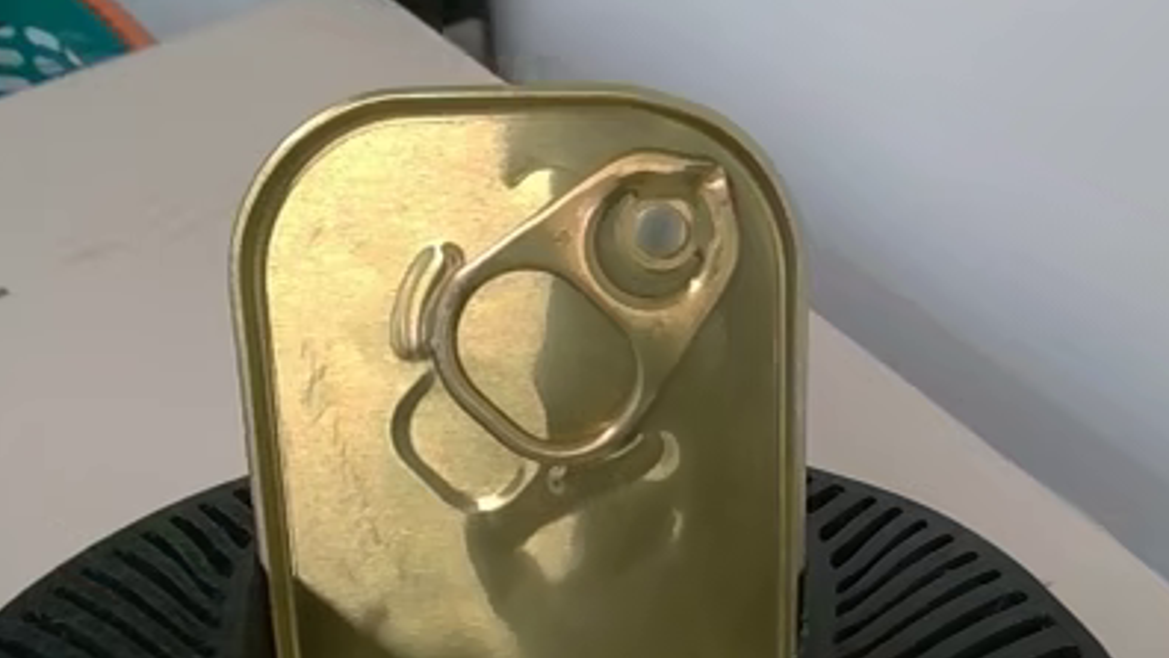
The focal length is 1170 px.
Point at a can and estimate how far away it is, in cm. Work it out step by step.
Pixel: (518, 302)
Endpoints: (264, 548), (798, 548)
Apparent span = 798 - 264 = 534 px
Actual span ~ 4.8 cm
Distance from the camera = focal length * actual span / apparent span = 1170 * 4.8 / 534 = 10.5 cm
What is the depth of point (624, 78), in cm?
51.8
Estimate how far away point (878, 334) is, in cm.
46.0
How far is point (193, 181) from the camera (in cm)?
46.5
